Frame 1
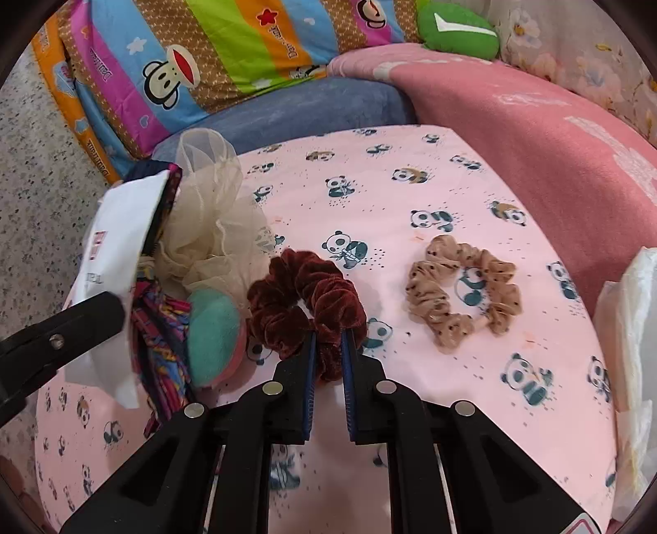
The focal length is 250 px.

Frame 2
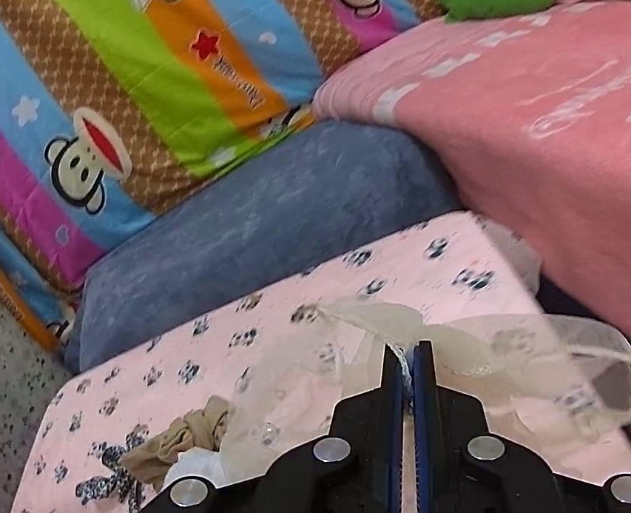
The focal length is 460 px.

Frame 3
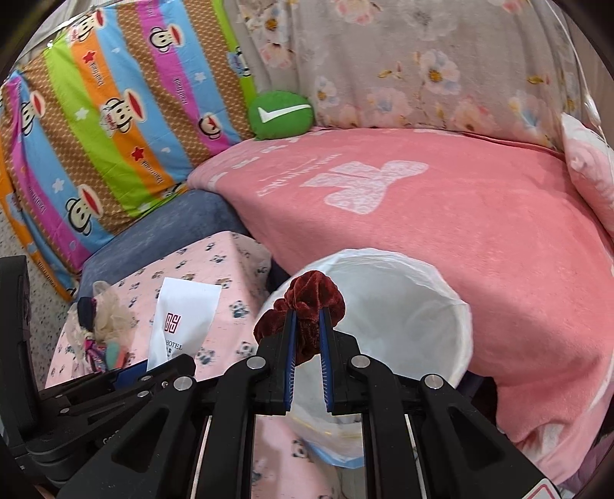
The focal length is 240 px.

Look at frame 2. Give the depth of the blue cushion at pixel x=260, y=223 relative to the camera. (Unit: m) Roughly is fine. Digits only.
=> 0.76
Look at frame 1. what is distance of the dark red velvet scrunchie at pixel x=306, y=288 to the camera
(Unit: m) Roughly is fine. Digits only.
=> 0.14
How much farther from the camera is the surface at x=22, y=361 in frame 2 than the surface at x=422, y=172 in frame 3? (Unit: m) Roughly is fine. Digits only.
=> 0.34
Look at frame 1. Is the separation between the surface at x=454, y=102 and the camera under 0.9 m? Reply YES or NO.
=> YES
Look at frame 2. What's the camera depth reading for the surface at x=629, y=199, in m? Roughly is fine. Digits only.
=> 0.35
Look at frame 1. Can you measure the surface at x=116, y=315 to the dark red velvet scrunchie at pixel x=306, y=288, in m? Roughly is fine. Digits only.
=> 0.10
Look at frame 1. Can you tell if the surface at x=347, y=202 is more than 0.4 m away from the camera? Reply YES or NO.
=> NO
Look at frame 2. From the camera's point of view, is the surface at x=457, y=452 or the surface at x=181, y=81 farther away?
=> surface at x=181, y=81
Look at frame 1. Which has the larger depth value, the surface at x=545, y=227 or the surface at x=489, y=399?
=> surface at x=545, y=227
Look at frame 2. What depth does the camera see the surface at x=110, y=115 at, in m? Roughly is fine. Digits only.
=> 0.89
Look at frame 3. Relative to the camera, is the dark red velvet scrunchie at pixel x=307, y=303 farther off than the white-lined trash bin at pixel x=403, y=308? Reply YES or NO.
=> NO
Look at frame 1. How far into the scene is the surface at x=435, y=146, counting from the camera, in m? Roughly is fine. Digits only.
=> 0.27
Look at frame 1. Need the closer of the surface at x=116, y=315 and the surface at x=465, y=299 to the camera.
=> surface at x=116, y=315
